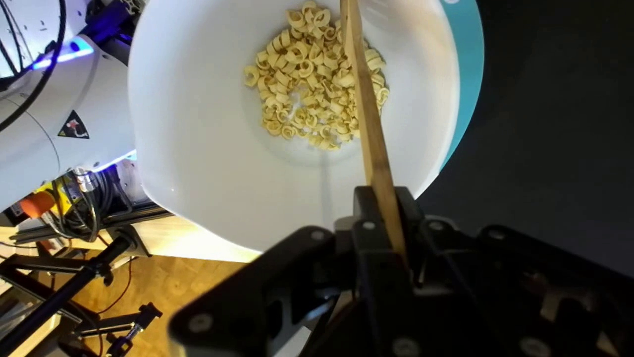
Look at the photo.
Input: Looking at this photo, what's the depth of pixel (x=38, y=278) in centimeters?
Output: ~78.2cm
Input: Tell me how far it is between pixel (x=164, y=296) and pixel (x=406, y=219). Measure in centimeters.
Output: ~263.4cm
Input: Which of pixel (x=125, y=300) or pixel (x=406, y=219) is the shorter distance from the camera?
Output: pixel (x=406, y=219)
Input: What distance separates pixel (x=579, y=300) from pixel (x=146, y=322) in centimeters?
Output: ~69.4cm
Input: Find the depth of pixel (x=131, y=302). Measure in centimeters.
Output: ~262.2cm
